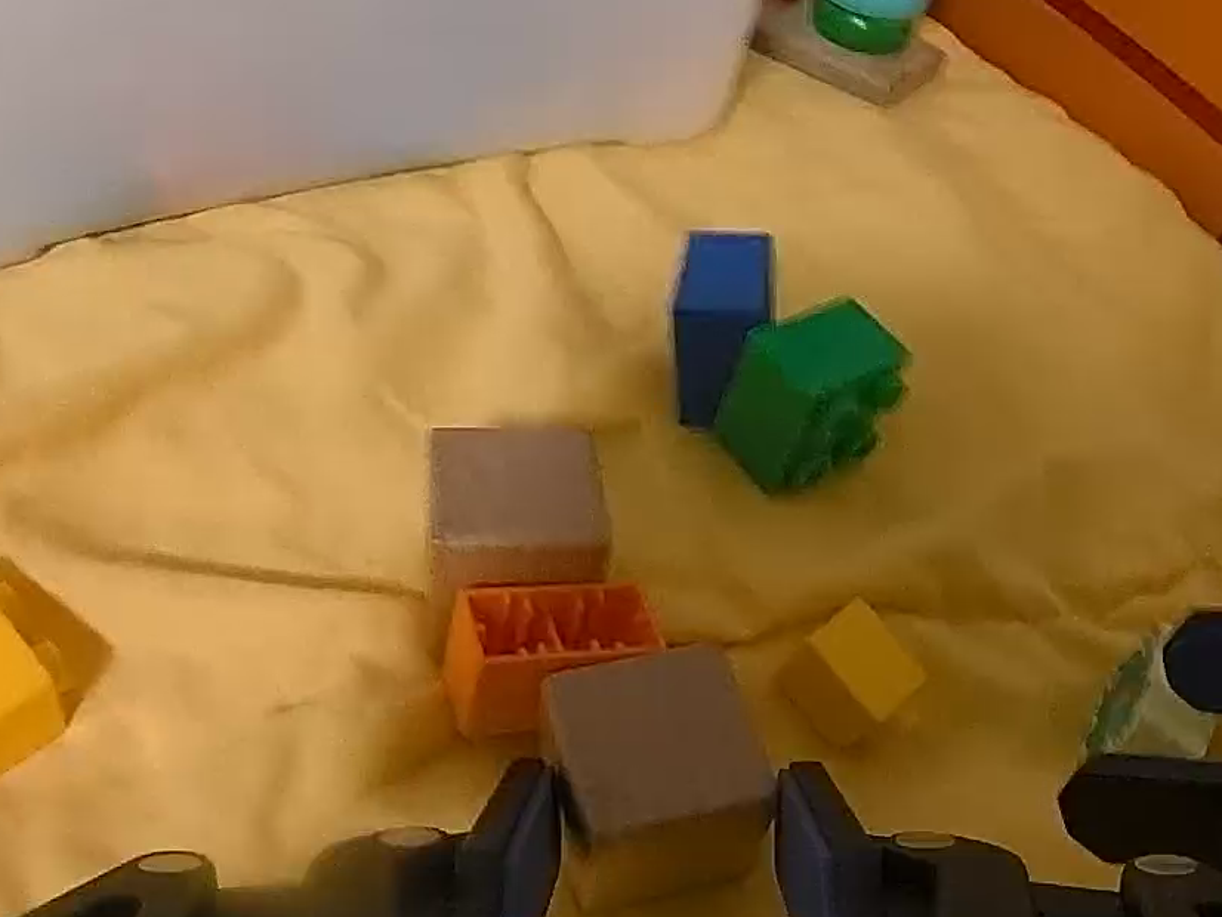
Please state whether the green brick at pixel (811, 398) is down or up from the small yellow brick at pixel (852, 672) in the image frame. Return JSON.

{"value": "up"}

In this wrist-camera shot, is the orange brick at pixel (552, 654) to the right or the left of the small yellow brick at pixel (852, 672)? Return JSON.

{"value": "left"}

In the picture, does the path from the blue block at pixel (722, 343) to the small yellow brick at pixel (852, 672) go down or up? Return JSON.

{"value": "down"}

Relative to the photo, should the green brick at pixel (811, 398) be pushed down or up so it arrives at the orange brick at pixel (552, 654)? Return JSON.

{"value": "down"}

To place the orange brick at pixel (552, 654) at the green brick at pixel (811, 398), which direction across the image would it travel, left or right? Return JSON.

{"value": "right"}

Is the small yellow brick at pixel (852, 672) narrow enough to go between the gripper's fingers at their full opening of 3.7 cm? Return JSON.

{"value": true}

